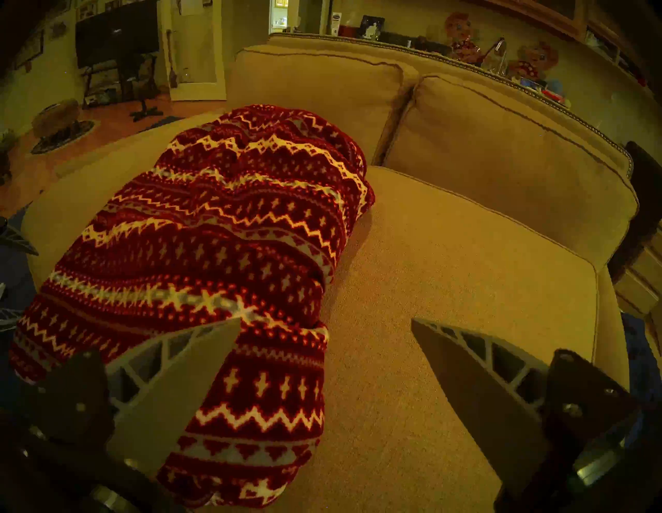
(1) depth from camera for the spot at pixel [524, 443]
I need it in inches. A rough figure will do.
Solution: 2 in
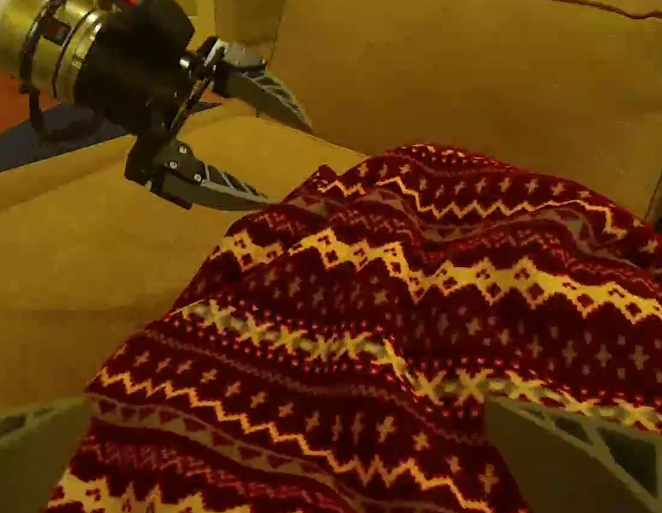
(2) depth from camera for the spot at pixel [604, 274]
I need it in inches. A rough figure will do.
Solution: 13 in
